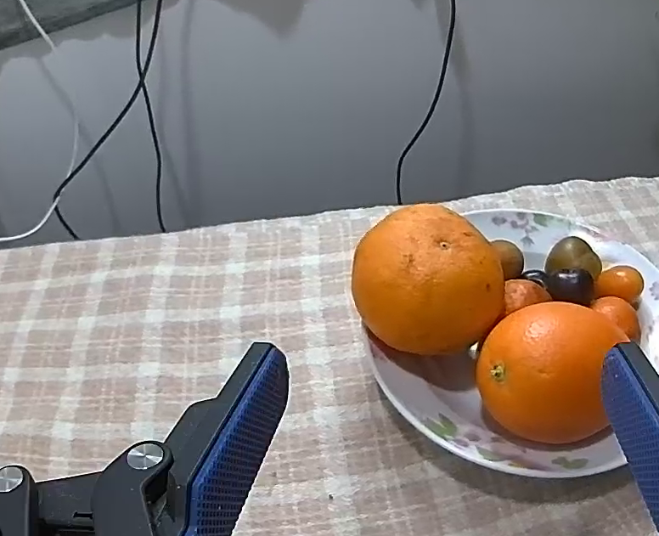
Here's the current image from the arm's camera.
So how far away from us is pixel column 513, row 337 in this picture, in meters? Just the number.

0.202

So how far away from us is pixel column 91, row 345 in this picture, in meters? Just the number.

0.293

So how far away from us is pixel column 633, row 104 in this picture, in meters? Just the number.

0.503

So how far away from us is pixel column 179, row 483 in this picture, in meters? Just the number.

0.078

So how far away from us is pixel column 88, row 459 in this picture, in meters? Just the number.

0.240

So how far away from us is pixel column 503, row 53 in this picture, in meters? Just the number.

0.455

